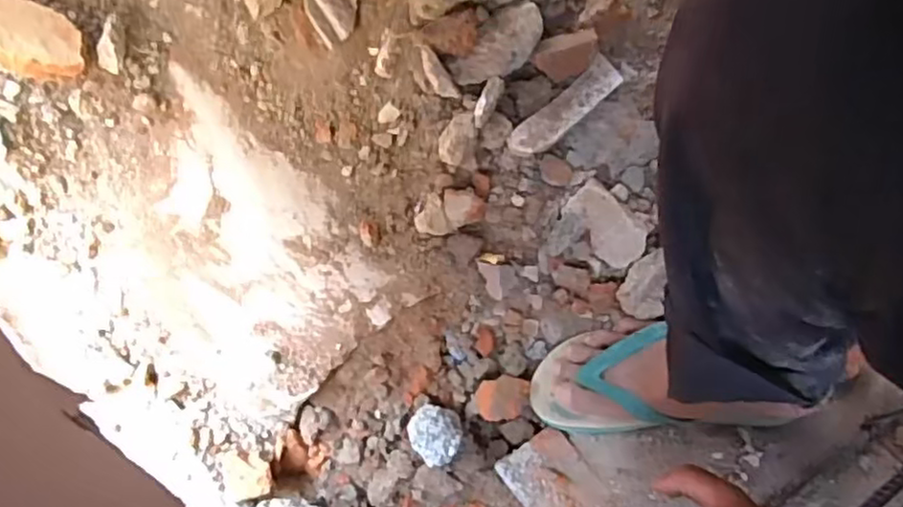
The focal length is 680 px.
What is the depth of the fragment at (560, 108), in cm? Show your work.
Opposite edges: (514, 156), (615, 66)
True size ≈ 13.8 cm
Size in pixels = √((615 − 514)² + (156 − 66)²) = 135 px
Distance from the camera = focal length × true size / size in pixels = 680 × 13.8 / 135 = 69.5 cm
